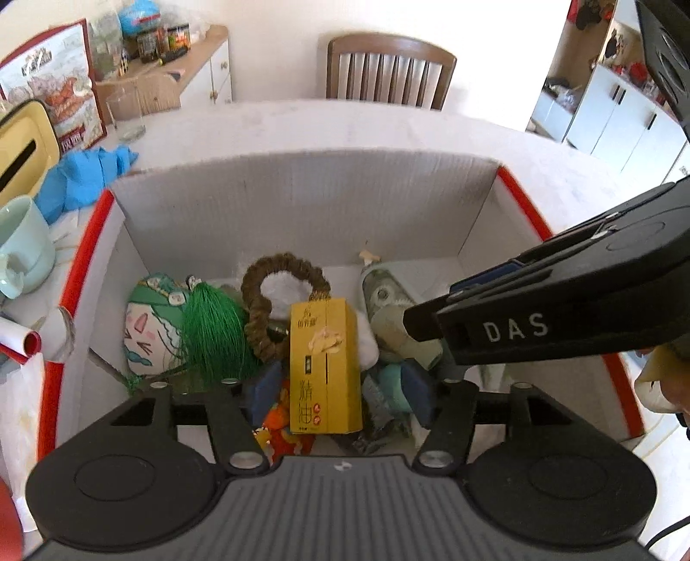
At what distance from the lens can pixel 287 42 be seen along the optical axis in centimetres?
83.9

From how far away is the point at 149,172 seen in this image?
16.5 cm

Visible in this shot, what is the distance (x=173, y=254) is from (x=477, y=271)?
24.4 centimetres

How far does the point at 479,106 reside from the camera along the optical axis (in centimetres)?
111.3

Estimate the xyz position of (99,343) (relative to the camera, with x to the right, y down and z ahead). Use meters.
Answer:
(-0.130, 0.030, 0.136)

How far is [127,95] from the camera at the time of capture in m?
0.319

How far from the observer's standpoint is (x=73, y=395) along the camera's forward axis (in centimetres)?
10.2

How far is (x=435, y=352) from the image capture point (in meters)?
0.180

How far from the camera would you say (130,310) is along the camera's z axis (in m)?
0.165

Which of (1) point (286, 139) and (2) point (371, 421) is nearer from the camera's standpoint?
(2) point (371, 421)

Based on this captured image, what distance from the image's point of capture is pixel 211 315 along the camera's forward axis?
162 millimetres

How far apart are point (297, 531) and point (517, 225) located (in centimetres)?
21.7

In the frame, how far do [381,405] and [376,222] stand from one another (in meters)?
0.131

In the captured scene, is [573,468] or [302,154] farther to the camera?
[302,154]

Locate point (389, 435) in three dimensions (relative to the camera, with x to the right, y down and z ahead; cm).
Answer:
(2.8, 8.7, 17.4)

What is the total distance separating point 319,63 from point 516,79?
0.820 meters

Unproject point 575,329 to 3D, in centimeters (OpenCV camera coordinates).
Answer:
(5.0, 0.9, 5.6)

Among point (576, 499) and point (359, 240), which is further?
point (359, 240)

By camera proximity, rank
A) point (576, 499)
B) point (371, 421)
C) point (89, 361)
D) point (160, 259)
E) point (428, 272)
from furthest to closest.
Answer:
point (428, 272)
point (160, 259)
point (371, 421)
point (89, 361)
point (576, 499)

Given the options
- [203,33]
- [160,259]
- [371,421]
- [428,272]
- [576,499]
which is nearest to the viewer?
[576,499]

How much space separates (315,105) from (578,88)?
280.5 cm

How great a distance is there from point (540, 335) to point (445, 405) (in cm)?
3.4

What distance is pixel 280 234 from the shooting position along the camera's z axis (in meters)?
0.230
